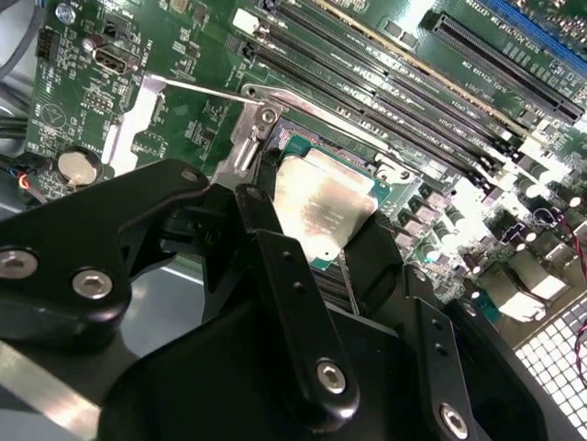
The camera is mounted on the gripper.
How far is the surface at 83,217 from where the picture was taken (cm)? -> 8 cm.
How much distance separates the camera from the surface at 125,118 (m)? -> I'd say 0.13 m.
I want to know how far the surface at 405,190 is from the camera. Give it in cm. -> Close to 21 cm.
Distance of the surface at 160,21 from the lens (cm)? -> About 16 cm from the camera.
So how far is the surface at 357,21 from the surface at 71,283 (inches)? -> My estimate is 6 in.
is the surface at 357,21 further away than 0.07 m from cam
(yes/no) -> Yes
